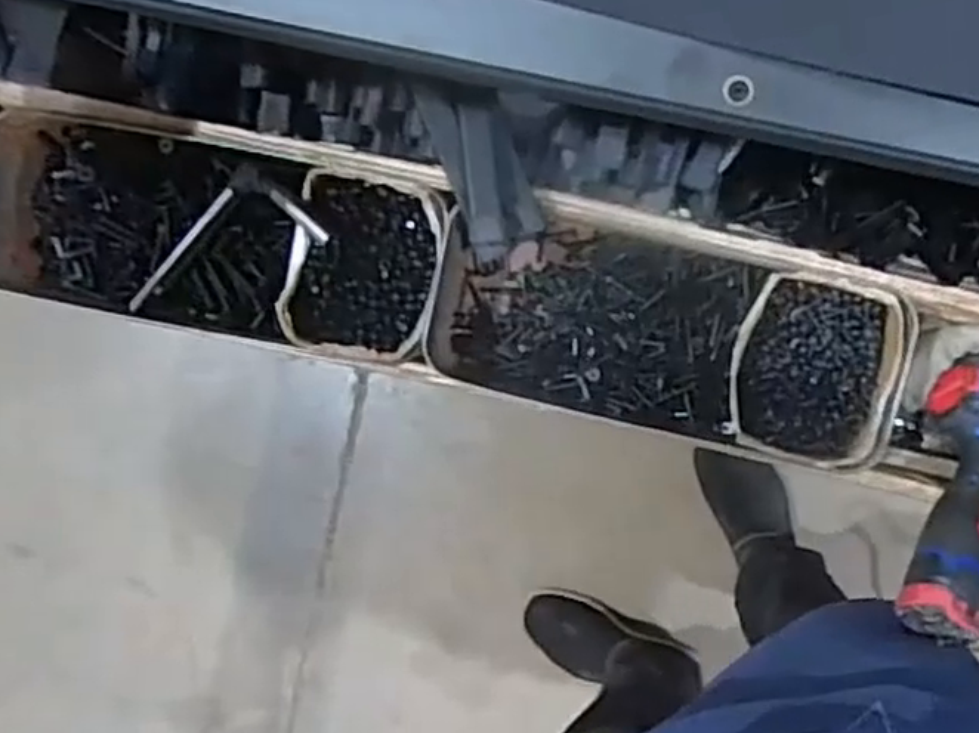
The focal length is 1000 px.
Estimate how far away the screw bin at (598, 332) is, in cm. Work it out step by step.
Edge pixels: (443, 278), (734, 350)
Actual size ≈ 21.5 cm
Apparent size = sqrt((734 - 443)^2 + (350 - 278)^2) = 300 px
Distance from the camera = focal length * actual size / apparent size = 1000 * 21.5 / 300 = 71.7 cm
